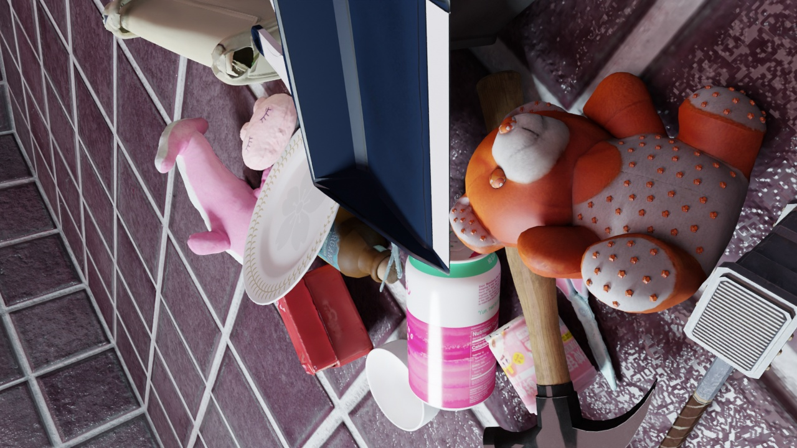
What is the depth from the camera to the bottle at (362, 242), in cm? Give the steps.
Edge pixels: (329, 231), (397, 280)
Actual size across the view ≈ 9.9 cm
Apparent size = sqrt((397 - 329)^2 + (280 - 231)^2) = 84 px
Focal length ≈ 570 px
Distance from the camera = focal length * actual size / apparent size = 570 * 9.9 / 84 = 67.2 cm
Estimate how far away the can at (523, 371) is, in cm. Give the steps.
Edge pixels: (487, 336), (536, 413)
Actual size across the view ≈ 7.8 cm
Apparent size = sqrt((536 - 487)^2 + (413 - 336)^2) = 91 px
Distance from the camera = focal length * actual size / apparent size = 570 * 7.8 / 91 = 48.9 cm
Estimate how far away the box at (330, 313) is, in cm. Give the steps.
Edge pixels: (306, 272), (347, 363)
Actual size across the view ≈ 13.0 cm
Apparent size = sqrt((347 - 306)^2 + (363 - 272)^2) = 100 px
Distance from the camera = focal length * actual size / apparent size = 570 * 13.0 / 100 = 74.1 cm
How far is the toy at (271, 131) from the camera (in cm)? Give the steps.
Edge pixels: (287, 94), (247, 167)
Actual size across the view ≈ 11.0 cm
Apparent size = sqrt((287 - 247)^2 + (167 - 94)^2) = 83 px
Distance from the camera = focal length * actual size / apparent size = 570 * 11.0 / 83 = 75.5 cm
